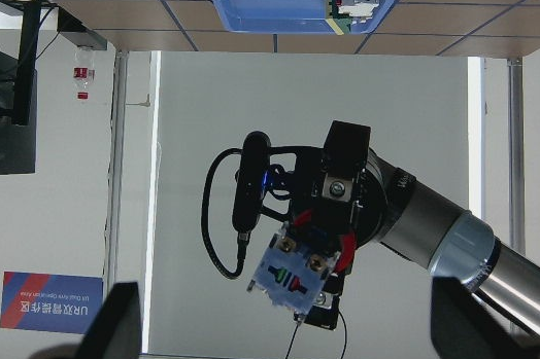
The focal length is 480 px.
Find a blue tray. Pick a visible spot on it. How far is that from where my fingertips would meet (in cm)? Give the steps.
Where the fingertips would meet: pixel (282, 289), depth: about 16.0 cm
Blue tray: pixel (250, 6), depth: about 100.7 cm
Forward = object depth - fingertip depth = 100.7 - 16.0 = 84.7 cm
Right of the fingertips: about -0.4 cm
Down from the fingertips: about -29.1 cm
Straight-line distance = sqrt(forward^2 + right^2 + down^2) = sqrt(84.7^2 + (-0.4)^2 + (-29.1)^2) = 89.6 cm
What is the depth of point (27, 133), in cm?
135.1
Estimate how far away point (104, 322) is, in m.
0.120
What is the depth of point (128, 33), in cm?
126.8
